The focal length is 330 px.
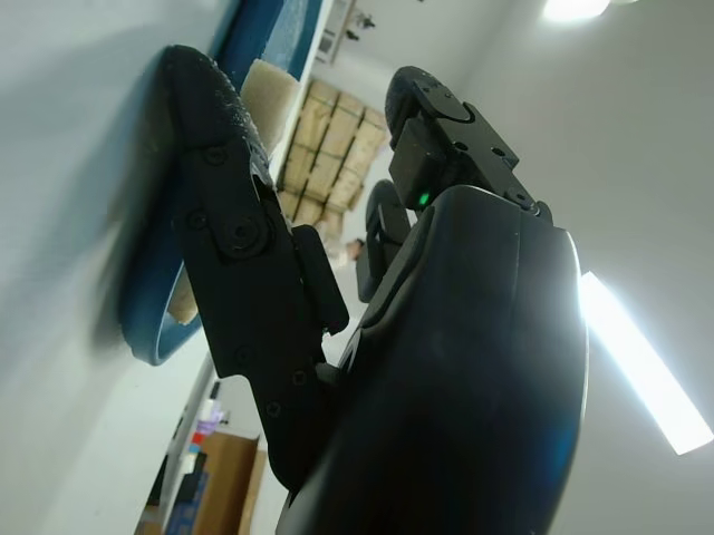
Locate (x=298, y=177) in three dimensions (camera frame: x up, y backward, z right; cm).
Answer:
(91.5, -364.8, -50.6)

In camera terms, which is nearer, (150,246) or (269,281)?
(269,281)

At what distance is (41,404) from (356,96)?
163.83 inches

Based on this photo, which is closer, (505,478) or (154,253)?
(505,478)

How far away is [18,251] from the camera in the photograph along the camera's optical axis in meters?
0.061

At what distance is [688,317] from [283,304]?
2.467 meters

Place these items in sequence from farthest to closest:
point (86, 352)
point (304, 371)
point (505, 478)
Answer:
point (86, 352)
point (304, 371)
point (505, 478)

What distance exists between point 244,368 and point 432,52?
4.588 metres

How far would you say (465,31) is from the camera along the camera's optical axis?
3.819 meters

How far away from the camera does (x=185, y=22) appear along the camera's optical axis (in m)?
0.090

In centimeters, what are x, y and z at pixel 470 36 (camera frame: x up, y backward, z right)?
(260.6, -384.4, 144.8)

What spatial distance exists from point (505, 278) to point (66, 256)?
0.096 metres

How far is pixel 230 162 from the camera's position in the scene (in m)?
0.079

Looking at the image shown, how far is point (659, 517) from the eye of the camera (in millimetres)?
1558

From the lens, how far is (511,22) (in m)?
3.863

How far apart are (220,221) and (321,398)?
45 millimetres

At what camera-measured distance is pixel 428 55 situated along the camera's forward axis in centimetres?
382.7

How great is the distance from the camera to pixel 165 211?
4.64 inches

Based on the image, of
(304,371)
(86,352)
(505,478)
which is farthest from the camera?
(86,352)

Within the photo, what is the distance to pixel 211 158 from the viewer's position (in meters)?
0.078

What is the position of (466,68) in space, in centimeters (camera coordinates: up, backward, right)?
(230.4, -397.9, 145.4)

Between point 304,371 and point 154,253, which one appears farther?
point 154,253

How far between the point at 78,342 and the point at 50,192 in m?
0.057
